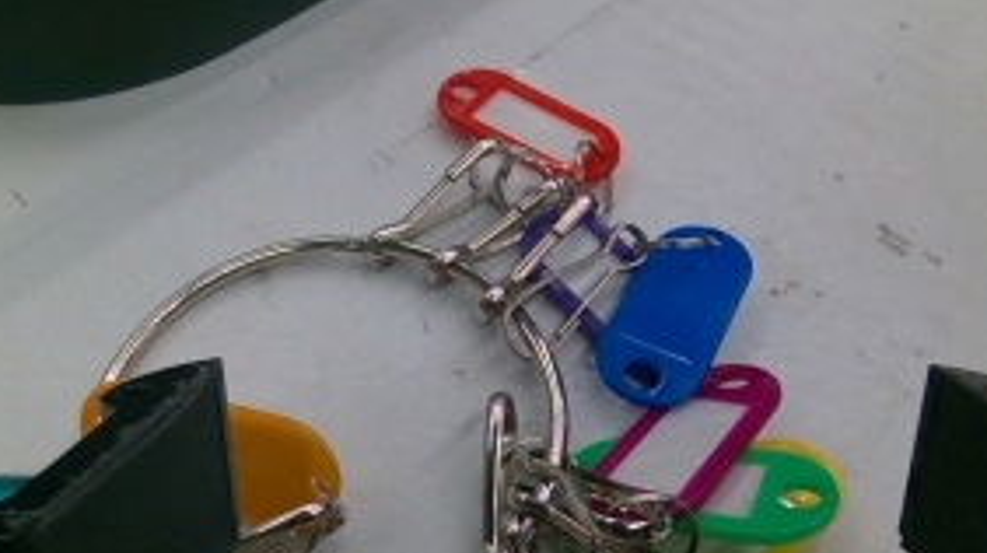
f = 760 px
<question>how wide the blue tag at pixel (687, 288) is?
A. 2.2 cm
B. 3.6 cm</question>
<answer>A</answer>
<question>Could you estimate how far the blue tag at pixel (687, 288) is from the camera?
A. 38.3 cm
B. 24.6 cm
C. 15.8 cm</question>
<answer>C</answer>
